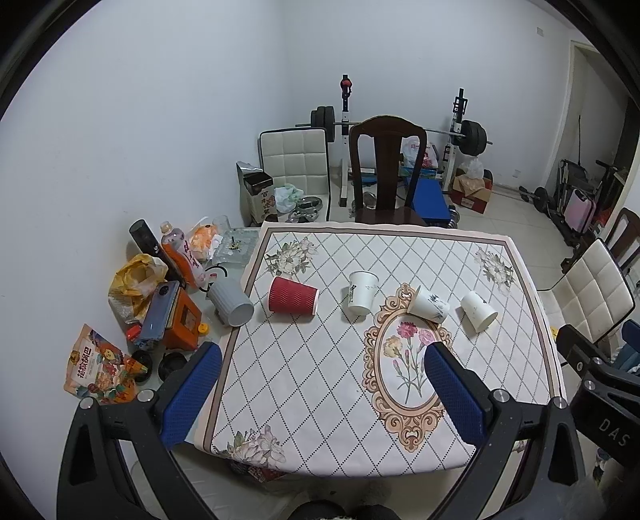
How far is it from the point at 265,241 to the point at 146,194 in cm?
41.3

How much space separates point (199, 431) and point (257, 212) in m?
1.04

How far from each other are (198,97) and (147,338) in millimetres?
843

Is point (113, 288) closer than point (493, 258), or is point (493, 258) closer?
point (113, 288)

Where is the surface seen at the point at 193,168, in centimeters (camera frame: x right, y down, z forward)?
(-47.2, -38.0, 75.6)

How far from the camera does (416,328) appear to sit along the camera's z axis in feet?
1.79

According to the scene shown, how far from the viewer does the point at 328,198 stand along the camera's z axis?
146.1 centimetres

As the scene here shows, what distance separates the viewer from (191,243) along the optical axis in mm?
712

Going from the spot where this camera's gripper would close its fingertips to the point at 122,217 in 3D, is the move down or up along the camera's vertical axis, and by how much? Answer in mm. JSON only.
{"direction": "up", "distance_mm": 175}

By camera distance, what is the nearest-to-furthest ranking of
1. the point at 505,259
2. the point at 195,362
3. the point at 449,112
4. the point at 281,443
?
the point at 195,362, the point at 281,443, the point at 505,259, the point at 449,112

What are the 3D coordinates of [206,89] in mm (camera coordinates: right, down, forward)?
(-456, -720, 690)

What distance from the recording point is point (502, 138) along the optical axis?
1.76m

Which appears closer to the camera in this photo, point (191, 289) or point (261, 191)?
point (191, 289)

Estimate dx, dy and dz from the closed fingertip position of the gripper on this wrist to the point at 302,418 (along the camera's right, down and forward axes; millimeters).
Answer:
(-39, 263, 301)

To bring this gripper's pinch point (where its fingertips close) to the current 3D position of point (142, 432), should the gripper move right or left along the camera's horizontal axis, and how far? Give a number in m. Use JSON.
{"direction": "left", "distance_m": 0.057}

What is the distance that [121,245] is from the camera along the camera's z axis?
0.48m

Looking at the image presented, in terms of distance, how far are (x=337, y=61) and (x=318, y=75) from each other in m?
0.22

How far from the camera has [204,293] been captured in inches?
25.97

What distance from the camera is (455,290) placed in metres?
0.60

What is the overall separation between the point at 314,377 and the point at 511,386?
48.1cm

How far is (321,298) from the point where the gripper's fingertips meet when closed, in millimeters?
493

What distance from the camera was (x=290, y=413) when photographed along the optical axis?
43.9cm

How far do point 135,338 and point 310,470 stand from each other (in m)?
0.52

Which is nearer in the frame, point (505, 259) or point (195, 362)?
point (195, 362)

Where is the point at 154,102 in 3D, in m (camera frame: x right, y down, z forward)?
(-0.498, -0.504, 0.468)

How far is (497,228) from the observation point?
1.83m

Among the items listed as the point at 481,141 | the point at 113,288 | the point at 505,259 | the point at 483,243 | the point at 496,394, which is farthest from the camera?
the point at 481,141
